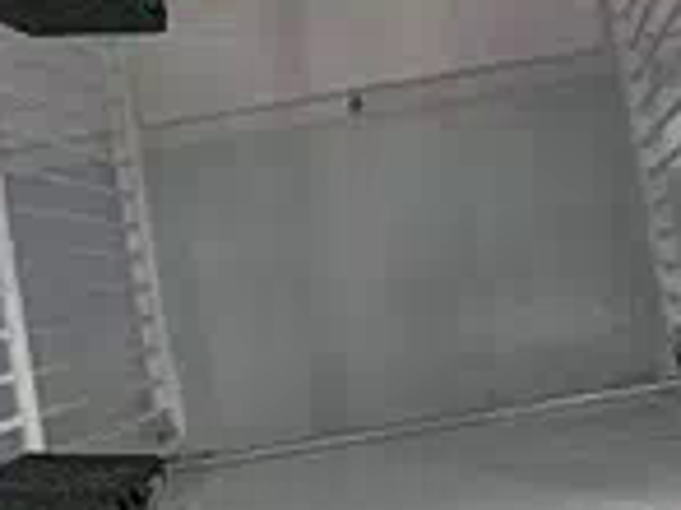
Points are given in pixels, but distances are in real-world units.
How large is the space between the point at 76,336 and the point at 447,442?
0.211 m

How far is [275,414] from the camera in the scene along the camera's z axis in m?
0.579

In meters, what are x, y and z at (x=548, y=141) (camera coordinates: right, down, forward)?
(0.118, -0.064, 0.555)

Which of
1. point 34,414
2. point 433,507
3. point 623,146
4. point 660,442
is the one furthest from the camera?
point 623,146

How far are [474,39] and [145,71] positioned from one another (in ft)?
0.606

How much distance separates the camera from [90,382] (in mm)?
565

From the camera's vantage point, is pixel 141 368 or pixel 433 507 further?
pixel 141 368

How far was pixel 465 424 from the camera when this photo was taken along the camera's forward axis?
0.528 metres

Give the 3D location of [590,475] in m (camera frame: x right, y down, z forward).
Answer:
(0.087, 0.077, 0.344)

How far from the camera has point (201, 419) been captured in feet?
1.919

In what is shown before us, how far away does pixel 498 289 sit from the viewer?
0.558 metres

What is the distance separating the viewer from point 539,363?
0.550 meters

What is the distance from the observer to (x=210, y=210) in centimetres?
58.9

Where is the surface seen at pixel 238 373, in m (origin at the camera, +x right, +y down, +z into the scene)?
(-0.055, 0.066, 0.583)

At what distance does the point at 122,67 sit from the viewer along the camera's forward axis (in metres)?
0.586

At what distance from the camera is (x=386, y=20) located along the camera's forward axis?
1.846ft

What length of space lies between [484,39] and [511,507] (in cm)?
30.9

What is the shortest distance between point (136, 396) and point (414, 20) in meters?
0.256

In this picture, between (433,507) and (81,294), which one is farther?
(81,294)

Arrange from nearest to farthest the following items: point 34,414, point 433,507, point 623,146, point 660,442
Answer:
point 433,507, point 660,442, point 34,414, point 623,146

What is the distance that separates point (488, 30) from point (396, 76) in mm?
58

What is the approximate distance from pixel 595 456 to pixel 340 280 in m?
0.230

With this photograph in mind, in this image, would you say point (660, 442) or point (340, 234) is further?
point (340, 234)
